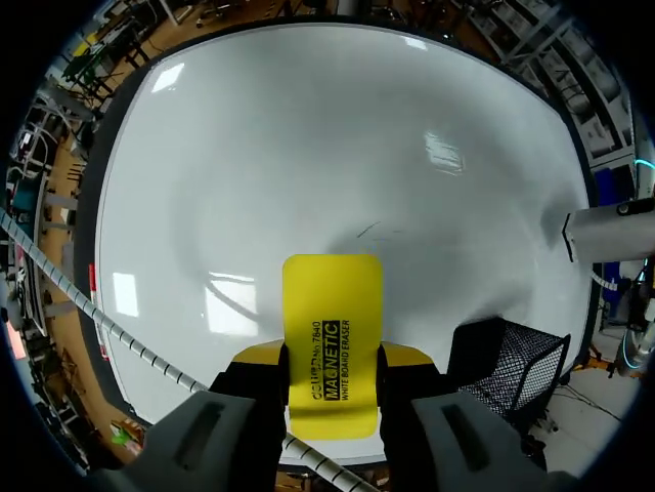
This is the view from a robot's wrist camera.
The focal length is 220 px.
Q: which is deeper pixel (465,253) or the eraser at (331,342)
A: Pixel (465,253)
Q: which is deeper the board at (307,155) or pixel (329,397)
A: The board at (307,155)
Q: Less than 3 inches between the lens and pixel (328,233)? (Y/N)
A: N
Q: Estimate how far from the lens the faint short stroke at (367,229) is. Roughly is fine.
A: 7 inches
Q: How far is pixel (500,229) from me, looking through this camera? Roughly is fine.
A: 7 inches
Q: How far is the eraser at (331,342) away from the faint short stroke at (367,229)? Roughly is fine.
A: 4 inches
